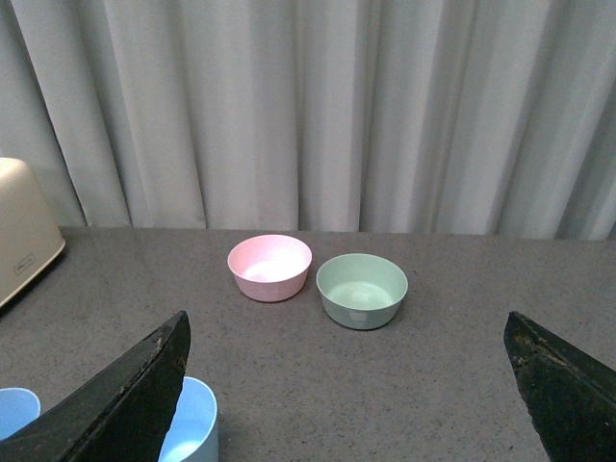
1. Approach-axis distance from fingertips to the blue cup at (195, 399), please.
5.5in ahead.
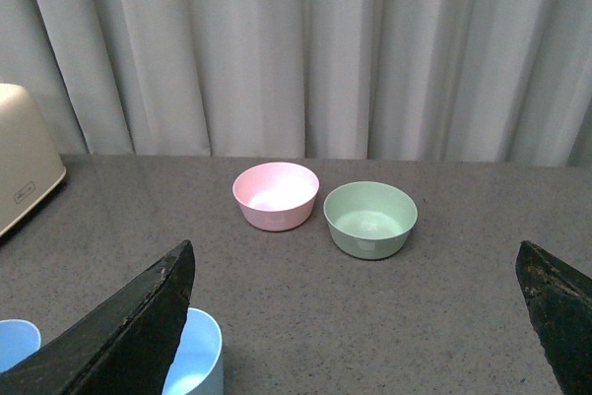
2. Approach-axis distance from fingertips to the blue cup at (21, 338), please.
4.8in ahead.
